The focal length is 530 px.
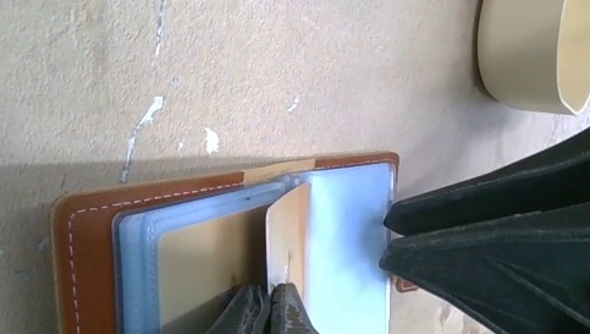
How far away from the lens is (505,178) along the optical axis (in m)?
0.192

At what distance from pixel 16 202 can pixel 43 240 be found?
0.035ft

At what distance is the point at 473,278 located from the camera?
0.604 ft

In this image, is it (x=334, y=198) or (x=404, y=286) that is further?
(x=404, y=286)

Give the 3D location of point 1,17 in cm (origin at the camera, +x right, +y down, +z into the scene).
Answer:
(-5.8, -2.9, 10.5)

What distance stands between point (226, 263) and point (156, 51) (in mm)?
61

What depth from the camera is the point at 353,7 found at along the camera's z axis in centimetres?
19.5

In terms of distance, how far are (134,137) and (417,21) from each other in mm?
147

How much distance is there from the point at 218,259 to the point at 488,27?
19.6 centimetres

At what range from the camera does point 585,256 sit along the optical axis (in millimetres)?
166

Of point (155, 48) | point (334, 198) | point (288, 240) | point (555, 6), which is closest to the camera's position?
point (155, 48)

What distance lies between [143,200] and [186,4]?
2.03 inches

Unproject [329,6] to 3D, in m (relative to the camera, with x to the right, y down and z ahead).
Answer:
(0.012, -0.054, 0.184)

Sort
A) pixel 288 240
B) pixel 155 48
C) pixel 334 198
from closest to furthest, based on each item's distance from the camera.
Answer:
1. pixel 155 48
2. pixel 288 240
3. pixel 334 198

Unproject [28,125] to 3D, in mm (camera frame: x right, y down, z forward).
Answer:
(-56, -9, 111)

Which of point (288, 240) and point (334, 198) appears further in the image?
point (334, 198)

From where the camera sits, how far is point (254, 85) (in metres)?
0.161

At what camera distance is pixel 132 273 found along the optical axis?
0.414ft

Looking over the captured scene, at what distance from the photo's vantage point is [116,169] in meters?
0.128

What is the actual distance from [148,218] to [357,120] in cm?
10.4

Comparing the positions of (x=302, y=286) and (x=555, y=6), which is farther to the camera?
(x=555, y=6)

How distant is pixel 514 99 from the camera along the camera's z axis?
0.936 ft

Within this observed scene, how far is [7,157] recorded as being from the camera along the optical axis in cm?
10.9
